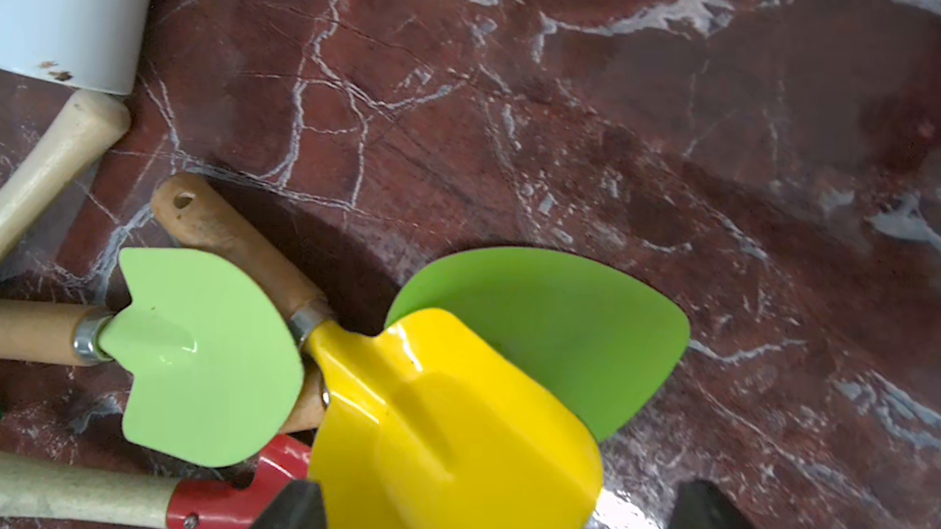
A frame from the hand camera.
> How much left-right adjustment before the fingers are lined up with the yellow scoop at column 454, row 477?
left 0.013 meters
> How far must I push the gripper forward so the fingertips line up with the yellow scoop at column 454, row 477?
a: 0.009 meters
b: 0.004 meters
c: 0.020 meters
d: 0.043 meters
d
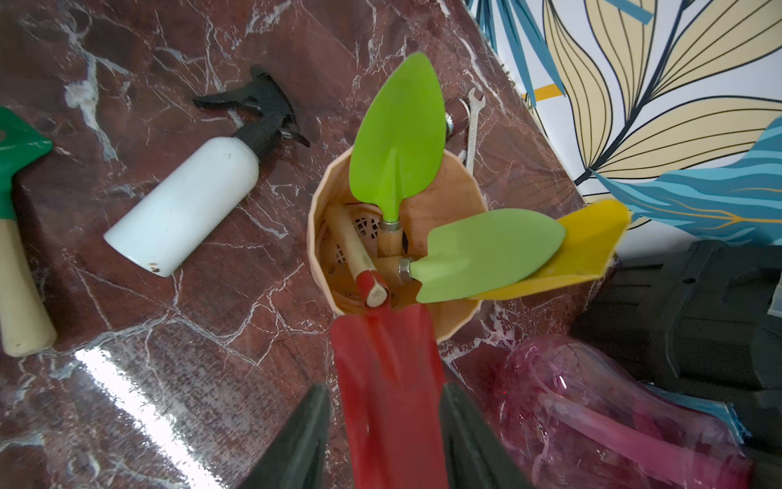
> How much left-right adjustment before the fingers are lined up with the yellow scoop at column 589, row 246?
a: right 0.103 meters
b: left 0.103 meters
a
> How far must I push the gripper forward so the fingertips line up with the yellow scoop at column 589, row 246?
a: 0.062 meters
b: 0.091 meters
a
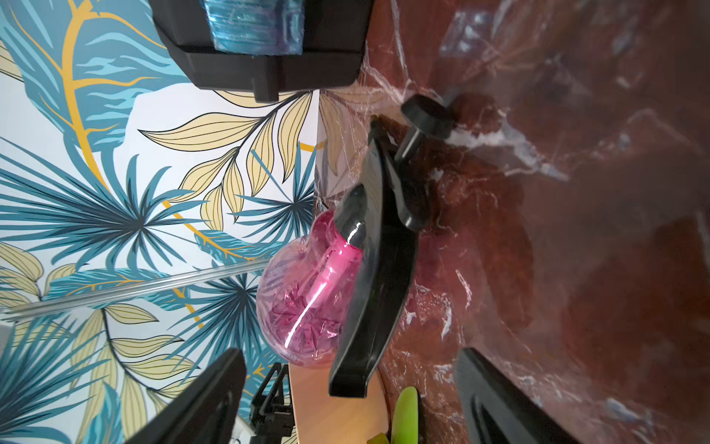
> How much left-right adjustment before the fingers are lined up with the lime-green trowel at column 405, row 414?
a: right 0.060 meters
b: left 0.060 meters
a
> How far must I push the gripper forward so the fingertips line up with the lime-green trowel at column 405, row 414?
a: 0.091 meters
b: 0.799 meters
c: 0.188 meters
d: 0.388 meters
a
